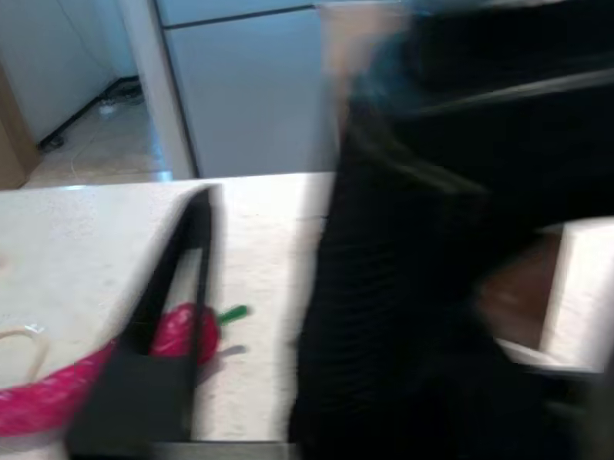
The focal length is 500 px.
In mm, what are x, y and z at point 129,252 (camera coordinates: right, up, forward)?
(-133, -17, 358)

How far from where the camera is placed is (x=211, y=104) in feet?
5.42

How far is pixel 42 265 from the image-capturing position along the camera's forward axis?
13.87 inches

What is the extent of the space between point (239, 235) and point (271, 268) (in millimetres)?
51

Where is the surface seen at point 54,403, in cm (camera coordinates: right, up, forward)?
(-12.0, -8.3, 22.3)

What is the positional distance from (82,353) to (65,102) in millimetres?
3357

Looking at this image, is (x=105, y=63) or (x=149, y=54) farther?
(x=105, y=63)

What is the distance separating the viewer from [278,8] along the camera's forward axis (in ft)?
4.80

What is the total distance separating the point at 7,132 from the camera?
7.964ft

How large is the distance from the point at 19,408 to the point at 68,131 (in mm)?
3199

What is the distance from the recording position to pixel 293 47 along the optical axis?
59.91 inches

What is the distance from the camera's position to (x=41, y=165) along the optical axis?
266.0cm

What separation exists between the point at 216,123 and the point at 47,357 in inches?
58.71

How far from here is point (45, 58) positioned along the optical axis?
2.95m

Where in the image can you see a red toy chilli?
(184,329)

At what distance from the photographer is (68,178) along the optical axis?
2.47 m

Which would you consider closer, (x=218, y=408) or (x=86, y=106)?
(x=218, y=408)

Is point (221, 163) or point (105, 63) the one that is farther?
point (105, 63)
